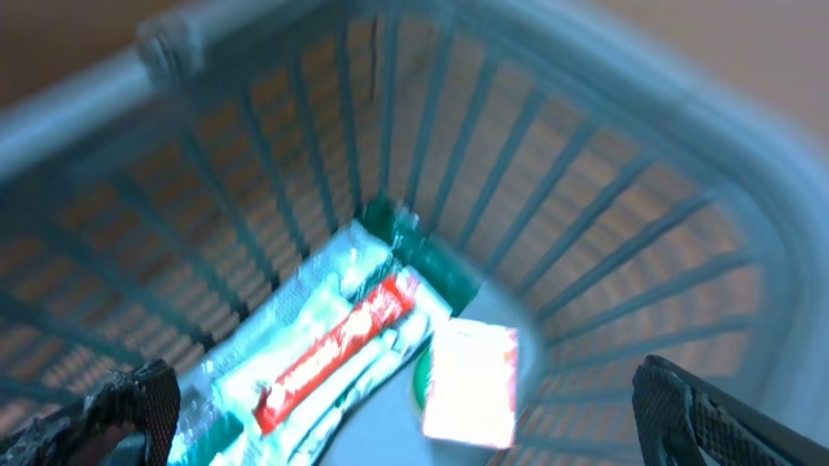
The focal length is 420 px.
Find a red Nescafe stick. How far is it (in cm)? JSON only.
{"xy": [386, 304], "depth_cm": 37.3}
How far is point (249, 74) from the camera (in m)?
0.212
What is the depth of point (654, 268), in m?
0.261
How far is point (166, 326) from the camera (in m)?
0.289
